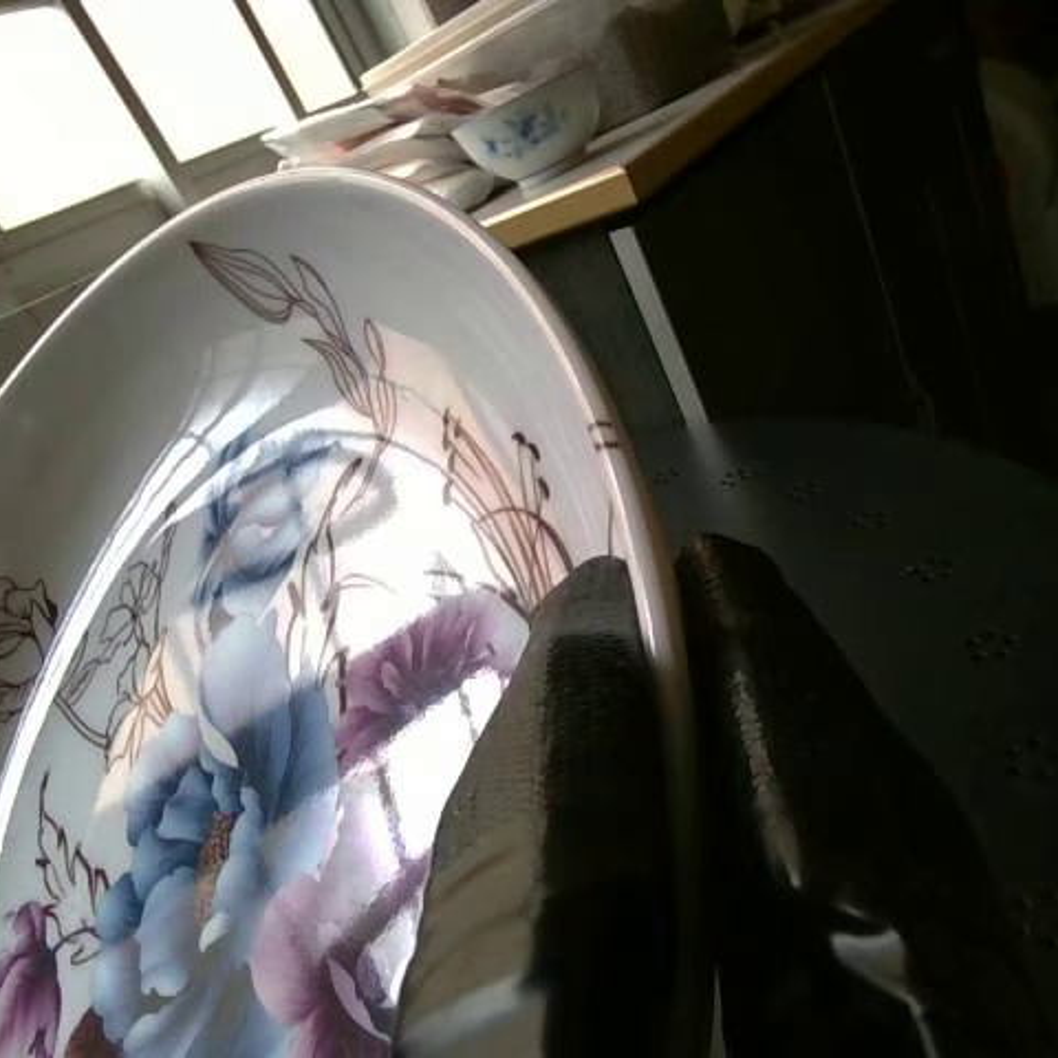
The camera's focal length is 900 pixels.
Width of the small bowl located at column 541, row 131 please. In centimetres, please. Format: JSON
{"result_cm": 5.2}
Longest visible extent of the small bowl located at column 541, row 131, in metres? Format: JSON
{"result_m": 0.097}
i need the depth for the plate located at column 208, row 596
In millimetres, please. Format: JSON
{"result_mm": 163}
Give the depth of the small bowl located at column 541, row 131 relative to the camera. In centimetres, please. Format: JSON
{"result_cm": 61.8}
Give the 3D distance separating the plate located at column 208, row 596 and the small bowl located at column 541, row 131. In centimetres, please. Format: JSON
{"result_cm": 53.8}
